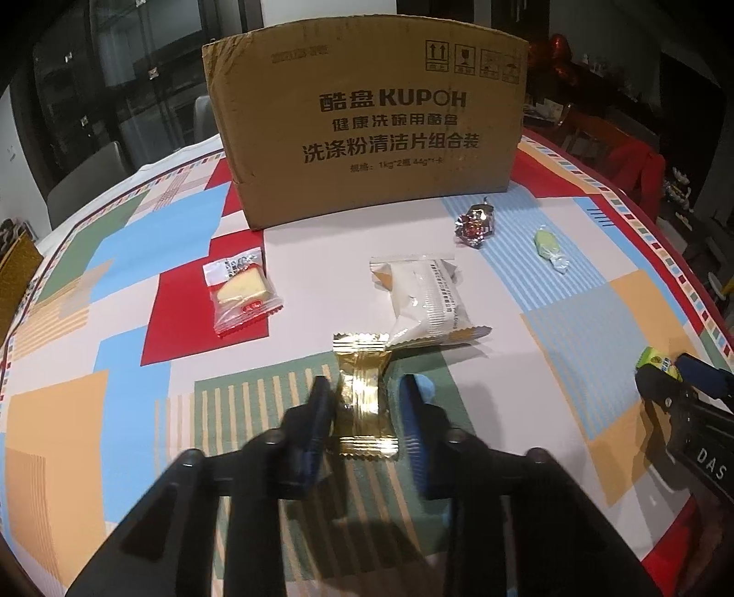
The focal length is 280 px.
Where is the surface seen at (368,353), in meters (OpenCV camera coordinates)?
(0.002, 0.019, 0.129)

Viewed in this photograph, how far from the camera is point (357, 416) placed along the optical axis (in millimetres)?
116

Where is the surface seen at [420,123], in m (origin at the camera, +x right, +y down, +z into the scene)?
(0.039, -0.131, 0.162)

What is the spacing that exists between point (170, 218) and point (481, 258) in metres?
0.312

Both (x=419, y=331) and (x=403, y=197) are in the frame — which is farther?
(x=403, y=197)

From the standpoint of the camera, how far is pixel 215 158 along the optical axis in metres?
0.365

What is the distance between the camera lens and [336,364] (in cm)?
13.7

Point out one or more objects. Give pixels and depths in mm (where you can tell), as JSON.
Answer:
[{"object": "bench", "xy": [114, 413]}, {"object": "cake slice", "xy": [241, 289], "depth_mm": 161}, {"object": "white pack", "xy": [426, 299], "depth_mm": 125}, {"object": "box", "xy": [367, 123], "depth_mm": 156}, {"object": "gold pack", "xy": [364, 408], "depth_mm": 118}]

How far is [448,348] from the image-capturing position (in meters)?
0.139

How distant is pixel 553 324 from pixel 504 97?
17.1cm

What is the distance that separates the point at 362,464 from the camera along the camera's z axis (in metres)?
0.107

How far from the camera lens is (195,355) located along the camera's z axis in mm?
144

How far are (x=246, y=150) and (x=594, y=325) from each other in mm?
253

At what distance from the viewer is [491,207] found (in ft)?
0.613

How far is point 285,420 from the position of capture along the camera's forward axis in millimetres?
91

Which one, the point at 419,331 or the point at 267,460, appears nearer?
the point at 267,460

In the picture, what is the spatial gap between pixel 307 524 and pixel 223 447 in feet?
0.176

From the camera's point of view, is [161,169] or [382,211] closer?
[382,211]
